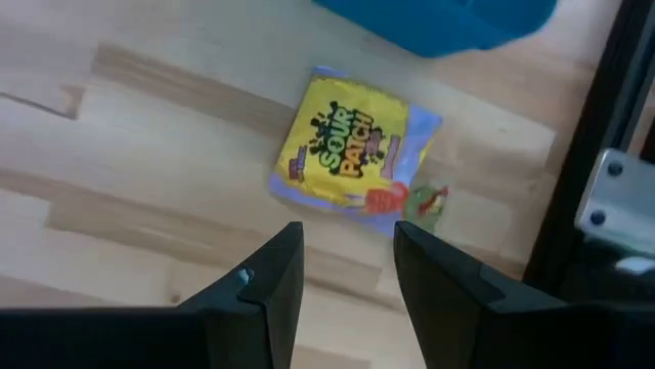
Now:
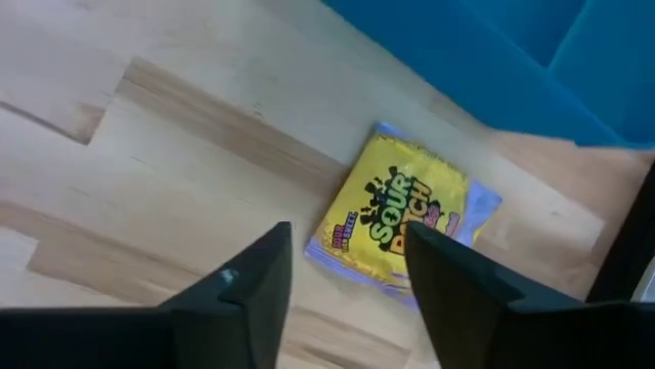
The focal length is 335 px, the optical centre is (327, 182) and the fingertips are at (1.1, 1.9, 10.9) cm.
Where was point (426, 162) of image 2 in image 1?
[365, 95]
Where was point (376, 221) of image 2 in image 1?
[324, 150]
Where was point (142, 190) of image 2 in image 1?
[127, 151]
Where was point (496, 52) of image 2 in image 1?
out of view
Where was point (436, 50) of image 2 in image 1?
out of view
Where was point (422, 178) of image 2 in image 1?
[363, 110]
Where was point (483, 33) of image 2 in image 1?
out of view
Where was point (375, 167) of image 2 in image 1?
[317, 104]
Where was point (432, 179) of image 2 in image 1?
[372, 109]
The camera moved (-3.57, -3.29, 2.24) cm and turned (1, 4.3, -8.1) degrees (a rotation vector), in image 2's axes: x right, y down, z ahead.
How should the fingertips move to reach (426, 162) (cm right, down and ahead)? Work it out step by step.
In image 1: (365, 95)
Lens distortion: small
Without the rotation = (365, 95) rotated by (-1, -4.3, 8.1) degrees = (351, 106)
Shift in x = 351 - 426 = -75 px
Pixels from centre = 351 - 327 = 24 px
Depth = (focal length × move right - pixels from centre × move ahead) / shift = (335 × (-3.57) - 24 × 2.24) / (-75) = (-1195.95 - 53.76) / (-75) = -1249.71 / (-75) = 16.7 cm
Right of the camera = (x - centre x) × depth / focal length = (426 - 327) × 16.7 / 335 = 4.9 cm
Down from the camera = (y - centre y) × depth / focal length = (162 - 182) × 16.7 / 335 = -1.0 cm
From the fingertips = (right, down, depth) - fingertips = (4.9, -1.0, 16.7) - (1.1, 1.9, 10.9) = (3.8, -2.9, 5.8) cm
If I closed now, would that point be between the fingertips? no
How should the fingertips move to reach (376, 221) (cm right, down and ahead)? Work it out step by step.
In image 1: (324, 150)
Lens distortion: small
Without the rotation = (324, 150) rotated by (-1, -4.3, 8.1) degrees = (303, 154)
Shift in x = 303 - 376 = -73 px
Pixels from centre = 303 - 327 = -24 px
Depth = (focal length × move right - pixels from centre × move ahead) / shift = (335 × (-3.57) - (-24) × 2.24) / (-73) = (-1195.95 - (-53.76)) / (-73) = -1142.19 / (-73) = 15.6 cm
Right of the camera = (x - centre x) × depth / focal length = (376 - 327) × 15.6 / 335 = 2.3 cm
Down from the camera = (y - centre y) × depth / focal length = (221 - 182) × 15.6 / 335 = 1.8 cm
From the fingertips = (right, down, depth) - fingertips = (2.3, 1.8, 15.6) - (1.1, 1.9, 10.9) = (1.2, -0.1, 4.7) cm
If I closed now, would that point be between the fingertips? no
